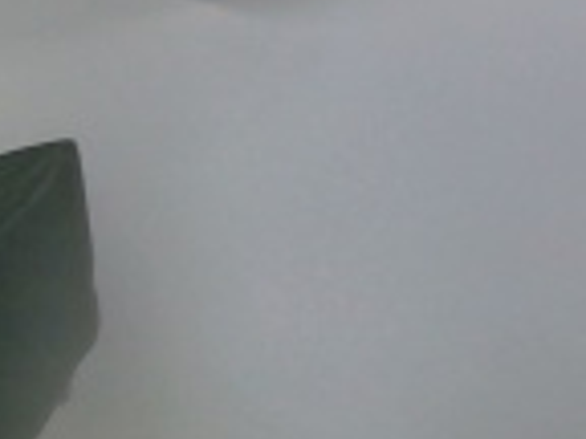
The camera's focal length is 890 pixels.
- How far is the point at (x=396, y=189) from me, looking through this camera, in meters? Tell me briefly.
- About 0.276 m from the camera.
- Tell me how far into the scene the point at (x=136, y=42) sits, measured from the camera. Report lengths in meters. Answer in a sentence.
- The depth is 0.373 m.
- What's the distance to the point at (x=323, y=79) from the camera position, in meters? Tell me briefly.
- Roughly 0.335 m from the viewpoint.
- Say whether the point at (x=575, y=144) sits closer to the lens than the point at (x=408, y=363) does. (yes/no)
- No
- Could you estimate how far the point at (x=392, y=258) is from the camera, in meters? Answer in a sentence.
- The depth is 0.251 m.
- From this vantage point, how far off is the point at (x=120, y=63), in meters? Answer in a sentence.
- It's 0.359 m away.
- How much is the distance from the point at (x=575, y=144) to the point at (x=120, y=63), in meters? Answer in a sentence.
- They're about 0.182 m apart.
